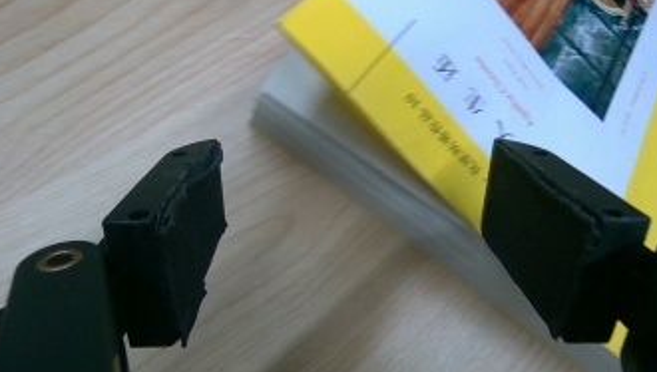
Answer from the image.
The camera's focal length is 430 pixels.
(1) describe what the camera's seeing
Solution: Two black gripper fingers are over a pale wood-look surface, with a thick yellow and white book between and behind them on the right.
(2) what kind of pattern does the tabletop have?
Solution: light wood grain
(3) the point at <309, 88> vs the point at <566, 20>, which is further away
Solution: the point at <566, 20>
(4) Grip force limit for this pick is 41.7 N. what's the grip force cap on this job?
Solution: 41.7 N
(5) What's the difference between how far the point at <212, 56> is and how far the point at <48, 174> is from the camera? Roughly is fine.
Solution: 3 centimetres
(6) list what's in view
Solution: book, wooden tabletop, black gripper fingers
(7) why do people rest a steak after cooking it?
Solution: Resting lets the juices settle back into the meat so less runs out when it's cut.
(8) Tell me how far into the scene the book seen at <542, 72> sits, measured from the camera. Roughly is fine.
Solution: 14 centimetres
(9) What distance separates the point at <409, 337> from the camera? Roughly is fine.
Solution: 12 centimetres
